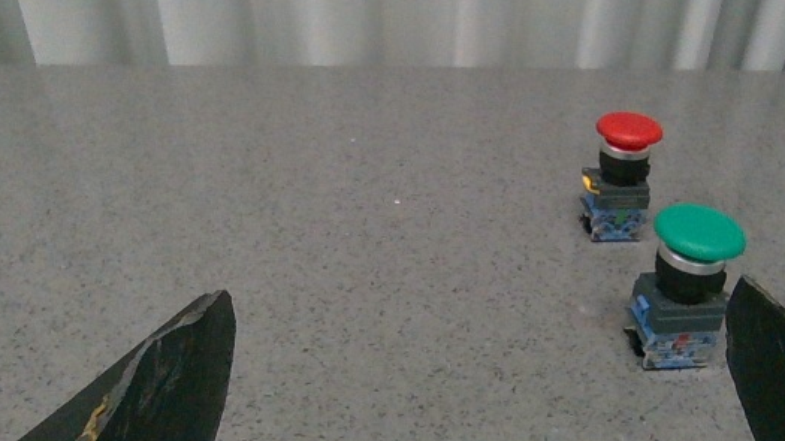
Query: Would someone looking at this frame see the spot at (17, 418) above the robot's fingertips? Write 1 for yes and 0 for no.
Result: 0
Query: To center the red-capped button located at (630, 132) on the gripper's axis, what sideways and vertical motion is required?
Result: right by 117 millimetres / down by 85 millimetres
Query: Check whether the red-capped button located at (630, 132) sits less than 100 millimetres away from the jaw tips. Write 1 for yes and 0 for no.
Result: 0
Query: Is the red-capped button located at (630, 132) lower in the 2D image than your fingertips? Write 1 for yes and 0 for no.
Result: 0
